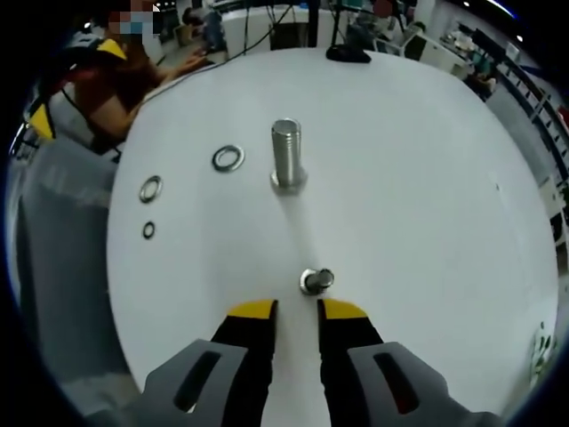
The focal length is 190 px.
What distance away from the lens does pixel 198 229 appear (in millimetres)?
155

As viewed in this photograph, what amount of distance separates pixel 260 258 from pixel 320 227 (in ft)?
0.180

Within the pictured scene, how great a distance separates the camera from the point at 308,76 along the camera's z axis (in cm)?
25.6

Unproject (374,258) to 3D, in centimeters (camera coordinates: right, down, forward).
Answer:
(7.0, 3.4, 14.4)

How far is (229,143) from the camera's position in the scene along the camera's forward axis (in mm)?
193

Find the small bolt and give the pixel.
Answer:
(316,281)

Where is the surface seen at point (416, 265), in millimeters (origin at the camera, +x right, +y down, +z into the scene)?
(114, 44, 140)

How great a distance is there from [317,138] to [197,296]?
196 mm

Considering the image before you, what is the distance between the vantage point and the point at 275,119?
20.8 cm

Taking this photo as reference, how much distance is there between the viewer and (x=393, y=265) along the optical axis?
0.464 ft

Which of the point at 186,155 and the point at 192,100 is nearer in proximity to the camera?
the point at 186,155

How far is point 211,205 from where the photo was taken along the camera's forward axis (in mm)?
164

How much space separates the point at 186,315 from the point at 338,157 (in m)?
0.208

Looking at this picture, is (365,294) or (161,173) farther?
(161,173)

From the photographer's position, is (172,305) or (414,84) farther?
(414,84)

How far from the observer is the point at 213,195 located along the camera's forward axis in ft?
0.552

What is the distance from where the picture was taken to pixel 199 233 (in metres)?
0.154

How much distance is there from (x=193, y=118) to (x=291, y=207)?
0.201 meters
